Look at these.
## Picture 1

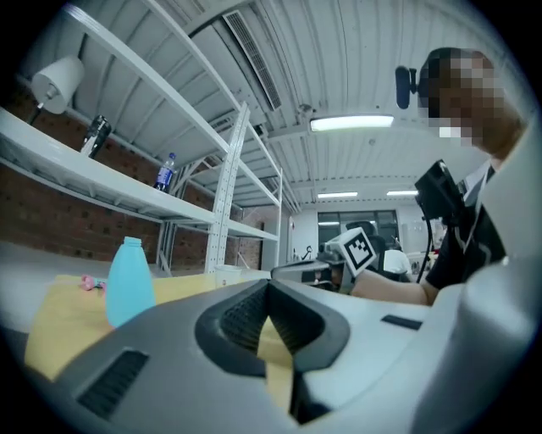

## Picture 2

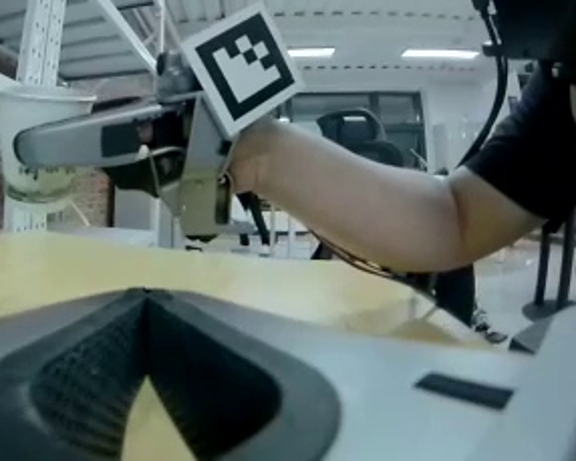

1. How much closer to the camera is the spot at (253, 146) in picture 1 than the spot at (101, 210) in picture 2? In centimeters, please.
90.8 centimeters.
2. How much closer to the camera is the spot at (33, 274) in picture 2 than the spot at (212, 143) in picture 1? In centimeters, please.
38.6 centimeters.
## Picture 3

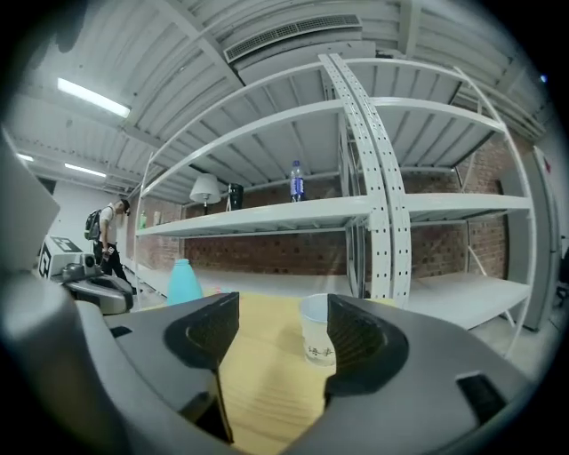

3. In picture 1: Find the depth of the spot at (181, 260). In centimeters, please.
98.8 centimeters.
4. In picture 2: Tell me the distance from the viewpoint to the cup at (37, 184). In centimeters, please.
15.3 centimeters.
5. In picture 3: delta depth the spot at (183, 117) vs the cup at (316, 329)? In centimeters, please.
139.1 centimeters.
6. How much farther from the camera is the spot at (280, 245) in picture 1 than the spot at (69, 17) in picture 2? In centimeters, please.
171.5 centimeters.
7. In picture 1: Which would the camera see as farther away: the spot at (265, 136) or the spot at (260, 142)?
The spot at (265, 136).
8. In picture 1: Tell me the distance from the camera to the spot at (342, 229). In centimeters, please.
501.7 centimeters.
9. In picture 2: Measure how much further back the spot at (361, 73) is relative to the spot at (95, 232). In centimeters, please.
380.6 centimeters.
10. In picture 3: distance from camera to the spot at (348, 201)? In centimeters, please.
34.4 centimeters.
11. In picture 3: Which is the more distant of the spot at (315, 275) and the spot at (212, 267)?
The spot at (212, 267).
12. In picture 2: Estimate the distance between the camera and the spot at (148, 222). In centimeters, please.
222.5 centimeters.
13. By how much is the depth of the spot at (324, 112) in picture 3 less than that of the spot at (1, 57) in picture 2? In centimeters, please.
32.5 centimeters.
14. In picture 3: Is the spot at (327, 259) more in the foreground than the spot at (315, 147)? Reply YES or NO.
NO.
